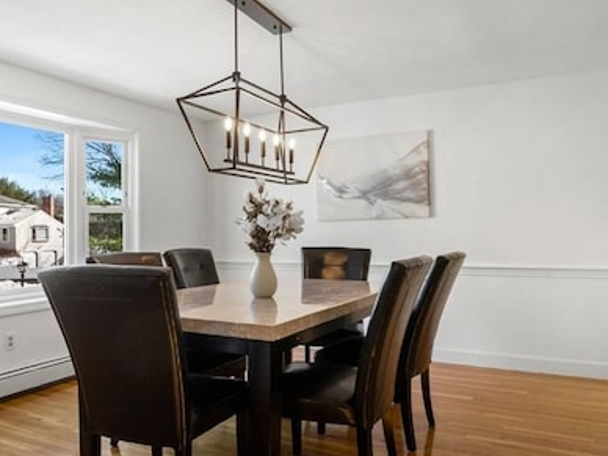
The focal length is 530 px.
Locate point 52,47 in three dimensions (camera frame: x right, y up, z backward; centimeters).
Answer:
(-157, 112, -321)

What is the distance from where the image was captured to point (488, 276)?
4485 mm

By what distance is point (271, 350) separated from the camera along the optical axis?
1.94m

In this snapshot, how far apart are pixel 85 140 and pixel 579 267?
405cm

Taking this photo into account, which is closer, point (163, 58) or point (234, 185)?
point (163, 58)

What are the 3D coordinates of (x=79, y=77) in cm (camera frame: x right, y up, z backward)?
(-167, 112, -385)

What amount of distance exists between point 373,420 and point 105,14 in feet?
7.86

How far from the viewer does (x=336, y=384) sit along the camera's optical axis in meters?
2.22

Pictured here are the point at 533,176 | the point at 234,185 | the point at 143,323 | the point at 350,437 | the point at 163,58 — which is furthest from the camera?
the point at 234,185

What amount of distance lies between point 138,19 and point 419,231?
113 inches

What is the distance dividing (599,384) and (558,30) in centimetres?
244

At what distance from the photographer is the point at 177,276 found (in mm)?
3326

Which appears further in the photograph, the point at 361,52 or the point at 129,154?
the point at 129,154

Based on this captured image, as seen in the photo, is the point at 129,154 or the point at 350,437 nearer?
the point at 350,437

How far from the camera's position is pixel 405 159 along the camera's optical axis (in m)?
4.72

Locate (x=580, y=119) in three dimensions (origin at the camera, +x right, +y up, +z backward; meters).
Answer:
(2.05, 0.81, -4.22)

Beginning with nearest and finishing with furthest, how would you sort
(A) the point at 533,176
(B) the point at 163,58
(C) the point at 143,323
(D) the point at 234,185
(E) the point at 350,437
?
1. (C) the point at 143,323
2. (E) the point at 350,437
3. (B) the point at 163,58
4. (A) the point at 533,176
5. (D) the point at 234,185

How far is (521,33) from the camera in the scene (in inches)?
131

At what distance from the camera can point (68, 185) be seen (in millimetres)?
4251

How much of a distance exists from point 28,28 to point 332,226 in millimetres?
2995

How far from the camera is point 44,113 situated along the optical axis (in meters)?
3.83

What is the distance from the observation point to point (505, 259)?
4.45 metres

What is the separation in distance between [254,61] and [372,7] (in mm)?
1080
